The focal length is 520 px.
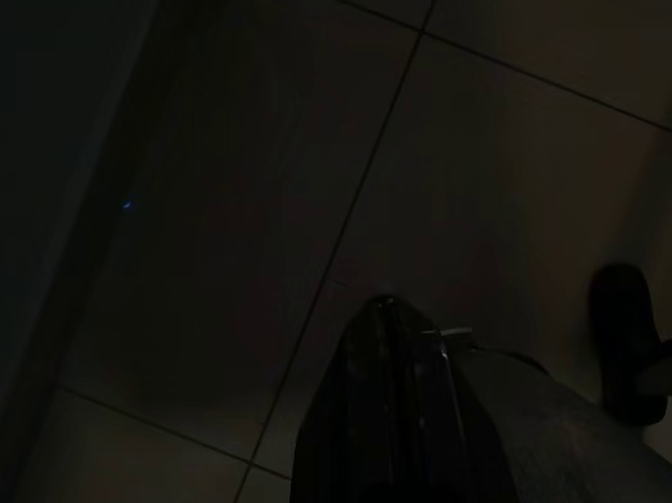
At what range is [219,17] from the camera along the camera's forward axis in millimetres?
656

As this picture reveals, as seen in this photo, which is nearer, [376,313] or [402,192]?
[376,313]

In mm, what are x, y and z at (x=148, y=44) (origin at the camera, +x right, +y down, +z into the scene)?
(-211, -233, 590)

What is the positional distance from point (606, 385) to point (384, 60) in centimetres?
49.2

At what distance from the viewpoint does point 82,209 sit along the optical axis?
1.931ft

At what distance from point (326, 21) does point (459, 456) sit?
669mm

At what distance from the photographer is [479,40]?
2.153ft

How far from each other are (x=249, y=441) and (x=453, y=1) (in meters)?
0.613

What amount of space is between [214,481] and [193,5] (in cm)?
59.3

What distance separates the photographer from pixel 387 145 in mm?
649

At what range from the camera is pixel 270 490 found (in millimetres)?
646

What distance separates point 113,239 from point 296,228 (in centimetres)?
22.8

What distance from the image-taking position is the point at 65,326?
632 mm

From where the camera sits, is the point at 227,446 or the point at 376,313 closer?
the point at 376,313

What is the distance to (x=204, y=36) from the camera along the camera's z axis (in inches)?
25.76

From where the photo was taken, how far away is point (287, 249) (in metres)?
0.645

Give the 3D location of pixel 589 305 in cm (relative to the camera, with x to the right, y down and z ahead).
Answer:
(31.7, 6.8, 63.8)

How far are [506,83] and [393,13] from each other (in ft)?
0.550

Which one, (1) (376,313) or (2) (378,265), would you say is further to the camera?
(2) (378,265)

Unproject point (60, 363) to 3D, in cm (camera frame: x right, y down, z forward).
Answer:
(-34.5, 14.1, 65.2)

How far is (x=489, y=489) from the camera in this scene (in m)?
0.066
